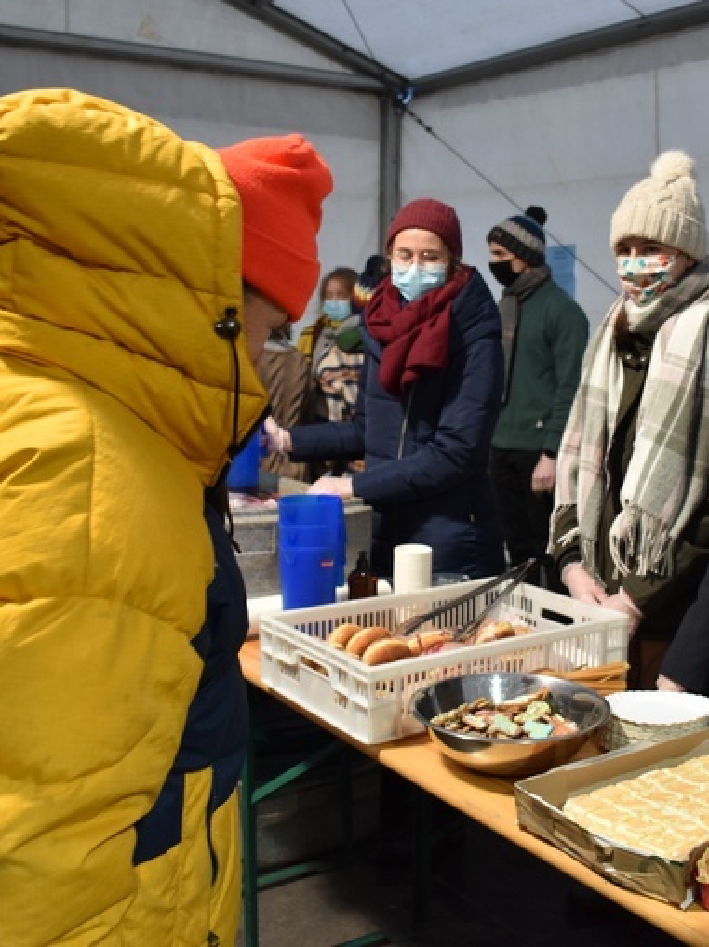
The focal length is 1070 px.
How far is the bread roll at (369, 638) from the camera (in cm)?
212.5
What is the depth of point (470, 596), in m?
2.406
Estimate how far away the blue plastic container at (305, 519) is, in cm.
261.3
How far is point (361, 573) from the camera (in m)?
2.602
